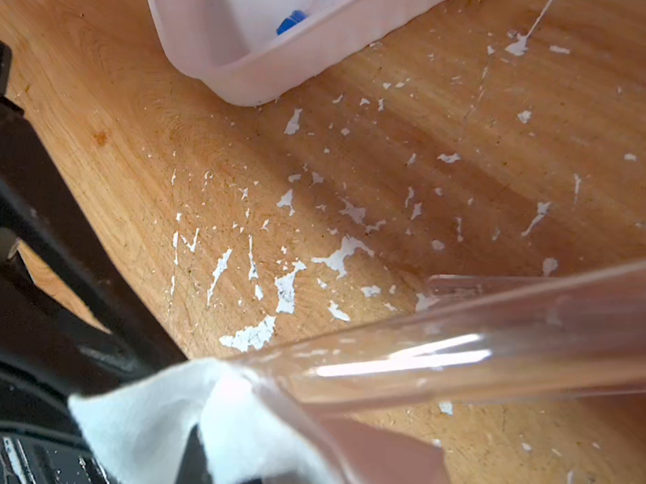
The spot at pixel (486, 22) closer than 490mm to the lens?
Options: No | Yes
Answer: Yes
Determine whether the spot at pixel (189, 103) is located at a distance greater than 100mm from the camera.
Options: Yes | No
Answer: Yes
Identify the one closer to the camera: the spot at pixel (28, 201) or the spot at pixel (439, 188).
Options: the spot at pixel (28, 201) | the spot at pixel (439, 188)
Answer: the spot at pixel (28, 201)
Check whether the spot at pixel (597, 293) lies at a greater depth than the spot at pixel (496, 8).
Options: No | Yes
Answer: No
